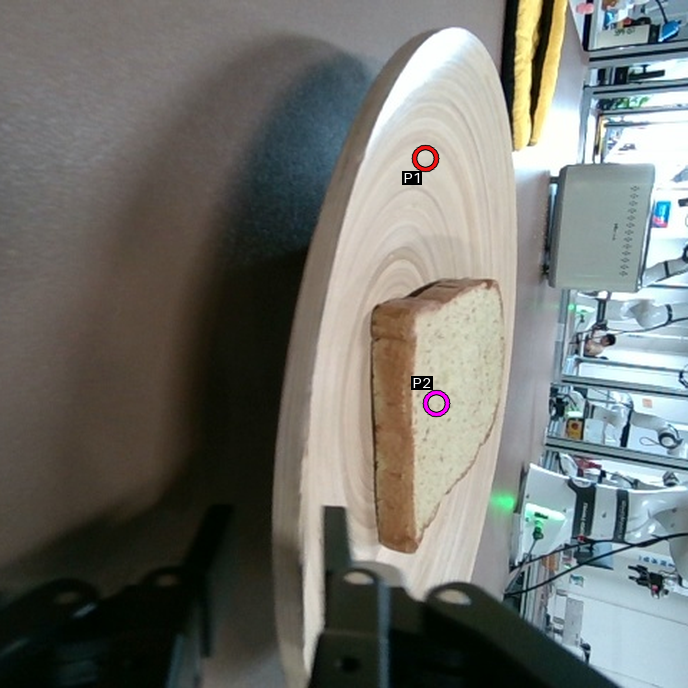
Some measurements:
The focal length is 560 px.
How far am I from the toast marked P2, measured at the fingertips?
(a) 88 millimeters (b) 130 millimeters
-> b
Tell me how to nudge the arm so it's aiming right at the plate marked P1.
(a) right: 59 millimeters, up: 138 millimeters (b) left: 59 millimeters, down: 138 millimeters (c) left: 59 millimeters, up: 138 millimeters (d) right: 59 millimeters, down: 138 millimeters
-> a
